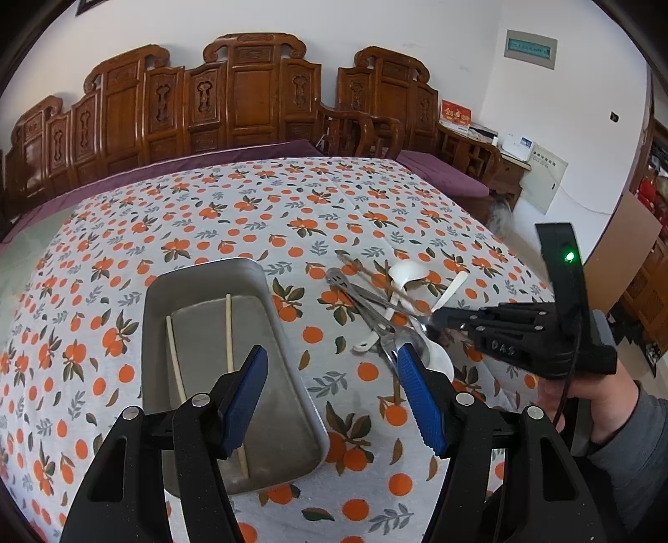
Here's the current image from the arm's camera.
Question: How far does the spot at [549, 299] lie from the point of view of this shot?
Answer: 360 millimeters

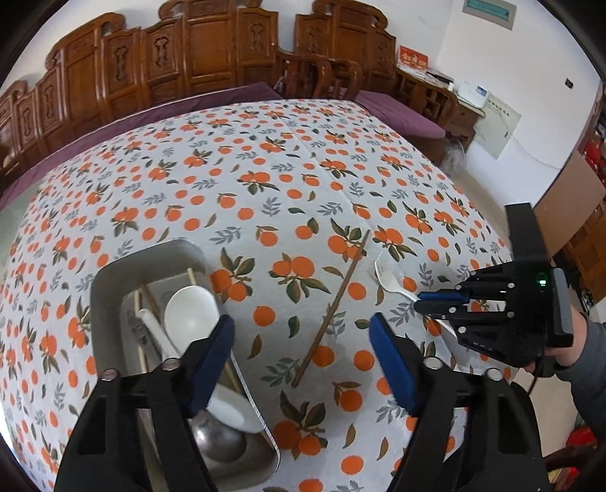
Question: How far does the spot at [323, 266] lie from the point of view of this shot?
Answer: 257 millimeters

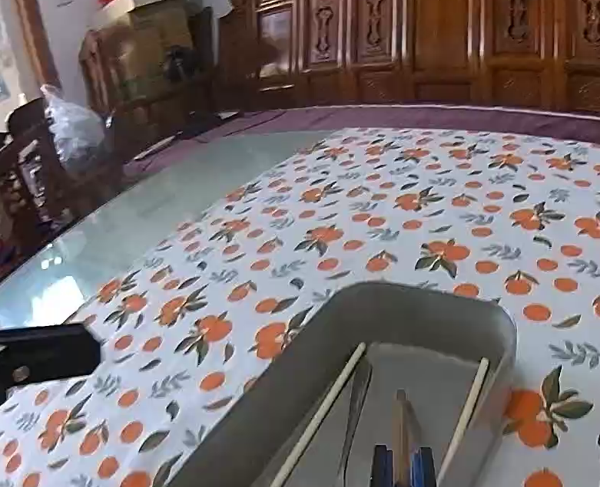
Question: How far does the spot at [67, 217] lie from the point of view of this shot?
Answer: 1399 millimeters

